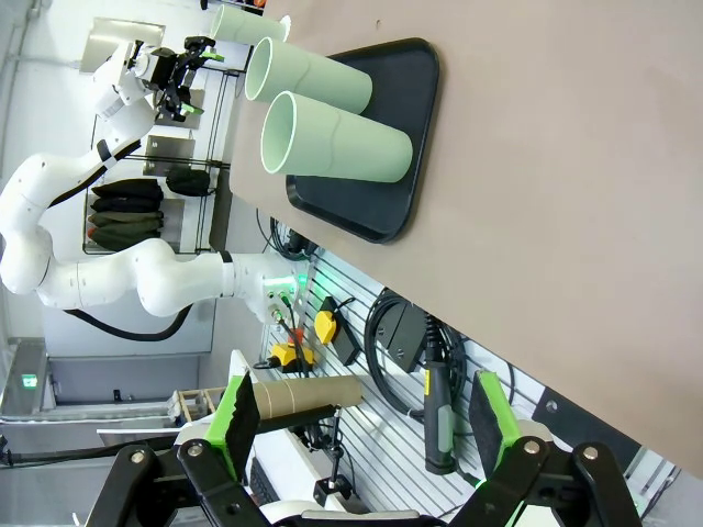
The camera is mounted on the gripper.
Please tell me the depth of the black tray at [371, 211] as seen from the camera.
Approx. 52.1 cm.
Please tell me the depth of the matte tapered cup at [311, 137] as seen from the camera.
Approx. 36.6 cm.
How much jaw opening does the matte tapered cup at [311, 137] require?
Approx. 7.2 cm.
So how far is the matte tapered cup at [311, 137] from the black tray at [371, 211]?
Approx. 17.5 cm.
